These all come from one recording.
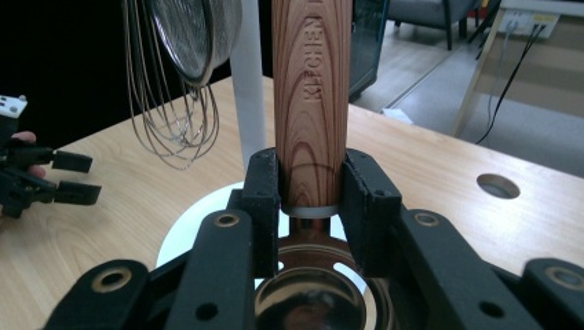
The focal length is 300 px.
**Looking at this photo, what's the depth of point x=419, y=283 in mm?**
60

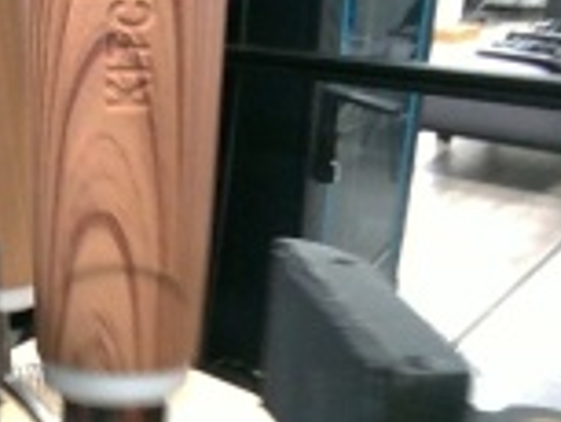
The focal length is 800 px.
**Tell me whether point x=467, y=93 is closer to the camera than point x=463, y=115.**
yep

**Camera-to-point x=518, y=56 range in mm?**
3271

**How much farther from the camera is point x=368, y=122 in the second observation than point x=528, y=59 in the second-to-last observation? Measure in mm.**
647

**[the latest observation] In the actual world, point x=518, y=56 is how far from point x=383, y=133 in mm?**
1499

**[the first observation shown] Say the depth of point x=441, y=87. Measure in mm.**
2218

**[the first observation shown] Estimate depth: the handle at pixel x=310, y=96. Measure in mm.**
90

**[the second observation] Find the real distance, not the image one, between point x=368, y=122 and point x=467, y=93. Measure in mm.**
683

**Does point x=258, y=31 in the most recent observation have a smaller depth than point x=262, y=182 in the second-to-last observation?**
nope

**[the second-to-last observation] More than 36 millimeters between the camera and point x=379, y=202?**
yep

